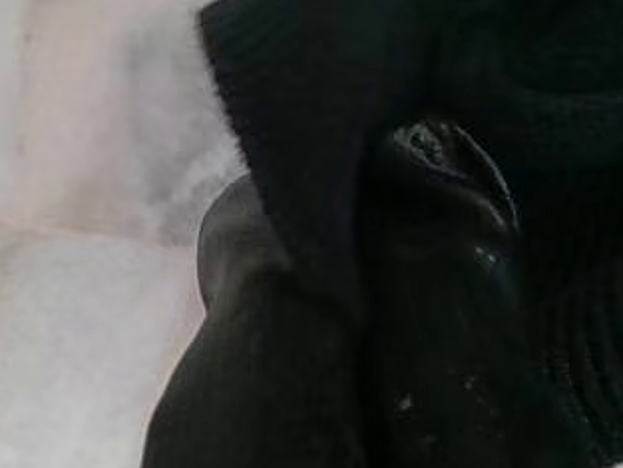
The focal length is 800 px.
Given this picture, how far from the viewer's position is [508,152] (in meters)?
0.092

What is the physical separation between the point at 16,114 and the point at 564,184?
637mm

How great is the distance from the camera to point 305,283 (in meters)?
0.066

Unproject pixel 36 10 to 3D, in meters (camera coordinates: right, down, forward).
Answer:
(-0.237, -0.193, 0.663)

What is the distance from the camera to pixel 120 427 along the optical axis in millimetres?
661

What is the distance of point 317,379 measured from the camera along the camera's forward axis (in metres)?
0.059

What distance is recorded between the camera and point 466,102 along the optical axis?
88 mm

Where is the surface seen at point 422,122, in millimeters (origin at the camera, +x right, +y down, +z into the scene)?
(12, -12, 83)

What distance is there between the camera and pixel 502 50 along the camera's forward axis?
0.285ft

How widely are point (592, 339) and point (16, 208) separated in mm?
636

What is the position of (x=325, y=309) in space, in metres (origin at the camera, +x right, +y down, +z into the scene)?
(0.001, 0.006, 0.064)

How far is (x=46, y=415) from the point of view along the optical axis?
657 mm

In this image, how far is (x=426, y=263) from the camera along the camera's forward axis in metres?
0.067

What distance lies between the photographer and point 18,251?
2.160 ft

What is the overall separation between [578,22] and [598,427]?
0.044 meters
